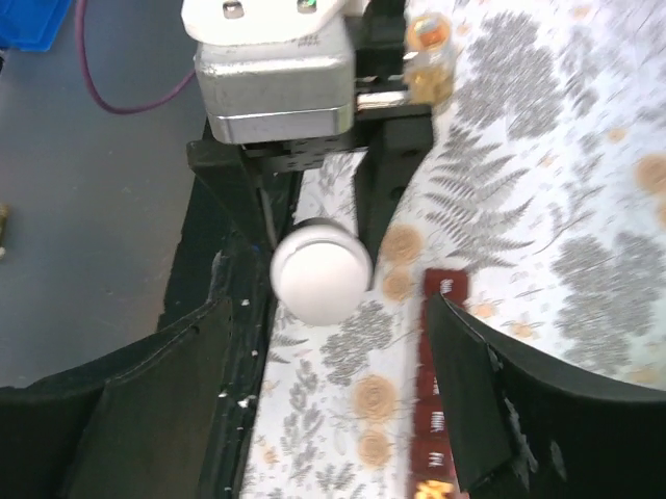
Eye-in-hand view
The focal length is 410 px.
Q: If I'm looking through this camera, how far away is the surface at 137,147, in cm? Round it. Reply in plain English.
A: From the viewpoint of this photo, the surface at 137,147 is 51 cm away.
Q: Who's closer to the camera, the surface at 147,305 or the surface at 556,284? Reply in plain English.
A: Weighing the surface at 147,305 against the surface at 556,284 for camera distance, the nearer is the surface at 556,284.
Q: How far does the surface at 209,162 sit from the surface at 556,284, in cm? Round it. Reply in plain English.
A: A straight line from the surface at 556,284 to the surface at 209,162 would be 32 cm long.
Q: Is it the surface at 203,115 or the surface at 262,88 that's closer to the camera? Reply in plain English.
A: Comparing how far the surface at 203,115 and the surface at 262,88 are from the camera, the nearer is the surface at 262,88.
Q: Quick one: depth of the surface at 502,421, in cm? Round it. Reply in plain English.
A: From where the picture was taken, the surface at 502,421 is about 9 cm away.
